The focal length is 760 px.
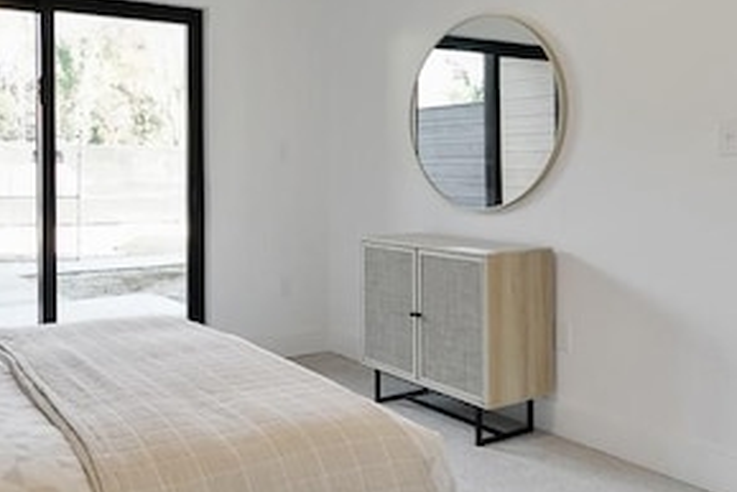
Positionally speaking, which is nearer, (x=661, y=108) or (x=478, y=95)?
(x=661, y=108)

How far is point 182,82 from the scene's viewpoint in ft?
14.0

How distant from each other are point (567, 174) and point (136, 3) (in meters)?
2.42

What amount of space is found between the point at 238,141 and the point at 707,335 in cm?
258

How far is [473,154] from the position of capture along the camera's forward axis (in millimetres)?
3799

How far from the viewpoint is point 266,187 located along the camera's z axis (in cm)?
456

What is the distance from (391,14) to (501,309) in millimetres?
1831

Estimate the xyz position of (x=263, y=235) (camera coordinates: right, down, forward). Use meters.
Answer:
(-0.65, -0.07, 4.58)

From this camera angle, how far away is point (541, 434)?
3575 millimetres

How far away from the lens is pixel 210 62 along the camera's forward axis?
4250 mm

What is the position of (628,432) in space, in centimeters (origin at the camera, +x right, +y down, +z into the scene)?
(98, 71, 330)

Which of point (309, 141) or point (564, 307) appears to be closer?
point (564, 307)

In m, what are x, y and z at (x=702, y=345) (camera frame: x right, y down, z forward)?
(1.17, 0.34, 3.06)

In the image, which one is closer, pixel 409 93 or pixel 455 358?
pixel 455 358

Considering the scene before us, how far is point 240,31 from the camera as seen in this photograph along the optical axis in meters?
4.35

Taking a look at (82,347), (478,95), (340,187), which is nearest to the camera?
(82,347)

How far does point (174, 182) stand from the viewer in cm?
428

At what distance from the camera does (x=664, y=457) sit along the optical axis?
10.5ft

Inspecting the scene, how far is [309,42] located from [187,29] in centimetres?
81

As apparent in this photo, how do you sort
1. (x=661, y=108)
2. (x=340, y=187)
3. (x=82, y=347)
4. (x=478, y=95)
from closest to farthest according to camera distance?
(x=82, y=347) → (x=661, y=108) → (x=478, y=95) → (x=340, y=187)

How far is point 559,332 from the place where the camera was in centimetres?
354

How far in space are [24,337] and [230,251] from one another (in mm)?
2236

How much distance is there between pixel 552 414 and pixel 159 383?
2204 mm
